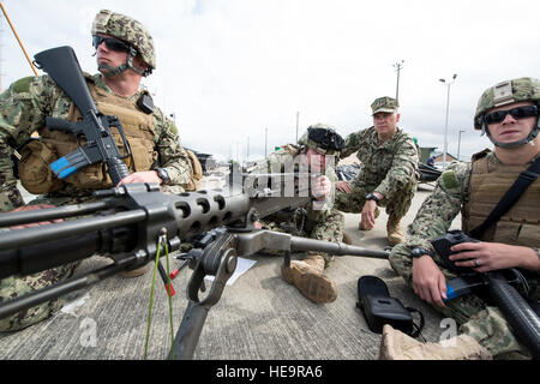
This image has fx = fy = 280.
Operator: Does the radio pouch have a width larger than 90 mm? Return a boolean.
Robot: true
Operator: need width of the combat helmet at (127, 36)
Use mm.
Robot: 221 mm
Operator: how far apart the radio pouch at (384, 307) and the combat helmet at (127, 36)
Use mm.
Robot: 1296 mm
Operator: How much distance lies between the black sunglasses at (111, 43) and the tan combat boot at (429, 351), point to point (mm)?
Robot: 1378 mm
